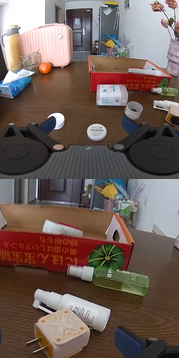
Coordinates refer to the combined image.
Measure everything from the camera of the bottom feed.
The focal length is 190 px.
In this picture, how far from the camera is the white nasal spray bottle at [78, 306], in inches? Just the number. 8.4
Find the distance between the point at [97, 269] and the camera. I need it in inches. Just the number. 11.5
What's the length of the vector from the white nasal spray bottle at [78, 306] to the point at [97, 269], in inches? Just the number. 3.6
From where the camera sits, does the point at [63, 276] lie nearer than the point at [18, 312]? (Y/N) N.
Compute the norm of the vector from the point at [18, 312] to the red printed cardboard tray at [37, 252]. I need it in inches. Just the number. 4.3
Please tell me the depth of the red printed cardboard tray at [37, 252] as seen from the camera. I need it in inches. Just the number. 11.6
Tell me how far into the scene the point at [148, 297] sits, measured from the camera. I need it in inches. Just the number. 11.7
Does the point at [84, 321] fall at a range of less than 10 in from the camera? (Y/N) Y.
